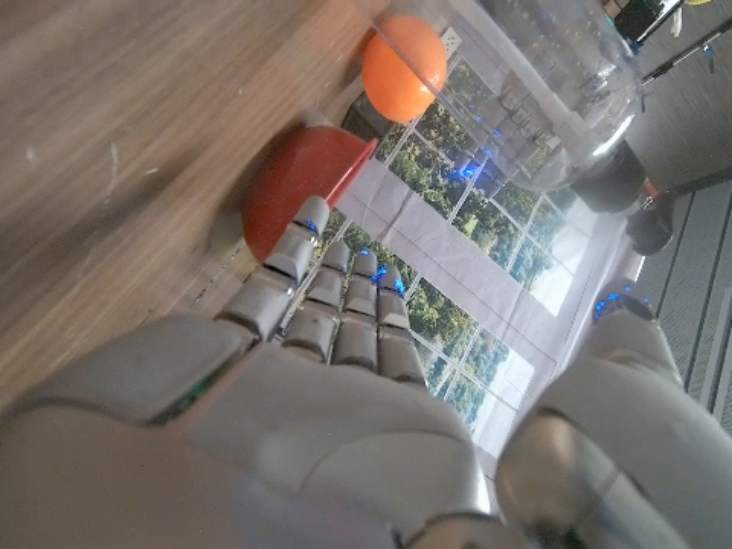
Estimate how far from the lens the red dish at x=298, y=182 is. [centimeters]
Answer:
27.5 centimeters
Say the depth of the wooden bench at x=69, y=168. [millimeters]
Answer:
120 millimeters
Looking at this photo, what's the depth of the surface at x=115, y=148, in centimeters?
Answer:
13.2 centimeters
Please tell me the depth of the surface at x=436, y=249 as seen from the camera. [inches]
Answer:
32.3 inches
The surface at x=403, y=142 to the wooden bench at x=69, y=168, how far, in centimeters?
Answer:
79.5 centimeters
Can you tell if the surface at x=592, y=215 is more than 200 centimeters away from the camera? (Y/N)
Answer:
N
